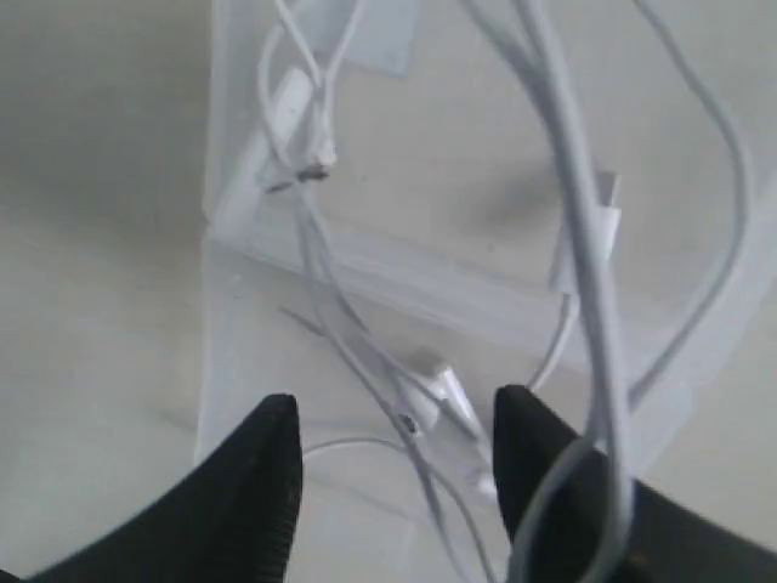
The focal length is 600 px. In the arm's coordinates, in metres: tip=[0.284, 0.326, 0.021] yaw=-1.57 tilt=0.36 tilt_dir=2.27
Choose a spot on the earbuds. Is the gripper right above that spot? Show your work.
Earbuds: at (437, 383)
Where the gripper would land: (435, 316)
Error right in the image ≈ 0.003 m
Error up in the image ≈ -0.022 m
Image right, in the arm's axes = (cos(yaw), sin(yaw)) = (cos(-1.57), sin(-1.57)) = (0.001, -1.000)
Image up, in the arm's axes = (-sin(yaw), cos(yaw)) = (1.000, 0.001)
Move = error right * image right + error up * image up = 0.003 * (0.001, -1.000) + (-0.022) * (1.000, 0.001) = (-0.022, -0.003) m
Goal = tip + move = (0.284, 0.326) + (-0.022, -0.003) = (0.262, 0.323) m
Distance to move = sqrt((-0.022)^2 + (-0.003)^2) = 0.022 m
Lined up (within 0.02 m)? 0.022 >= 0.02, so no
